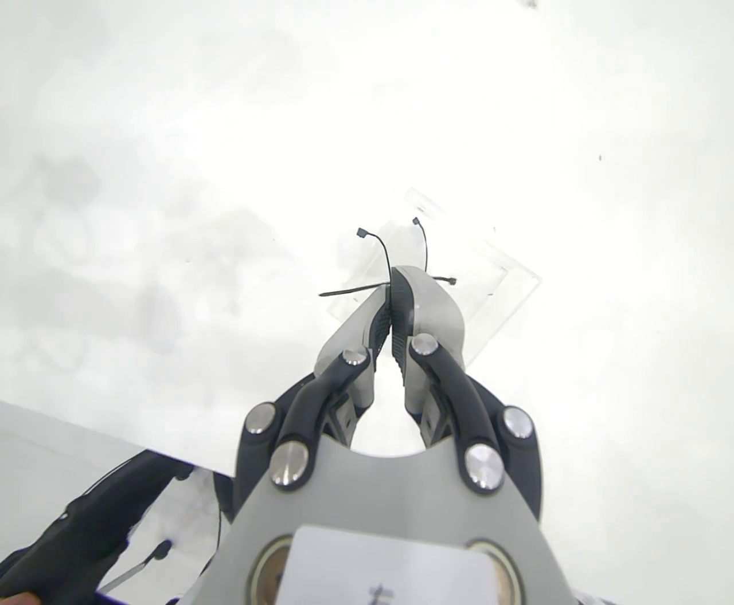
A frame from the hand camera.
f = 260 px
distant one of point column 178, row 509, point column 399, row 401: point column 178, row 509
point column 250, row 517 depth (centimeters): 5.2
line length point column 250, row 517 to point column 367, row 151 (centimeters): 19.1
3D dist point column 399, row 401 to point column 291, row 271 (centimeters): 13.4
